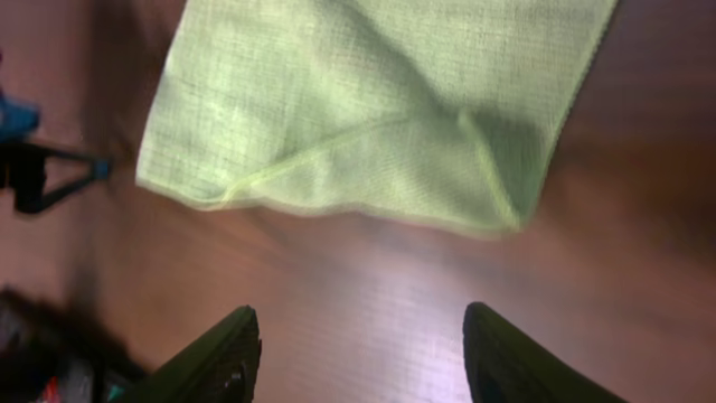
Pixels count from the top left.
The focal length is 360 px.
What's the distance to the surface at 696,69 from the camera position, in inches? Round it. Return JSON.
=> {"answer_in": 5}
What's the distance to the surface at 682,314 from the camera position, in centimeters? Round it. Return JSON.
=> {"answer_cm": 14}
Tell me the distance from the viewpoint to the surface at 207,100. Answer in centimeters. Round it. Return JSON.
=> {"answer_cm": 27}
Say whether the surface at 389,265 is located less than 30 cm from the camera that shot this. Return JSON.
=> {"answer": true}
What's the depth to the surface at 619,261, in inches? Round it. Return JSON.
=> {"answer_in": 6}
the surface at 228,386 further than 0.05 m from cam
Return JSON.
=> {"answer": true}
